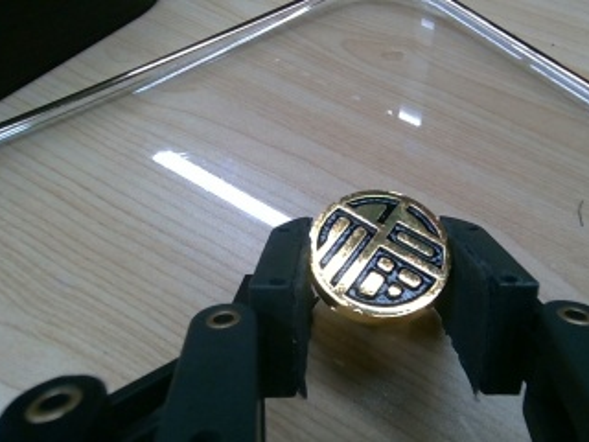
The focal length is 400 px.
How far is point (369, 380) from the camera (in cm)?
10.3
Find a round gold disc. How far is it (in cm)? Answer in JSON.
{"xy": [380, 251], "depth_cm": 8.9}
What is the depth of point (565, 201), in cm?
13.7
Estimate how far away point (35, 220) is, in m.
0.125
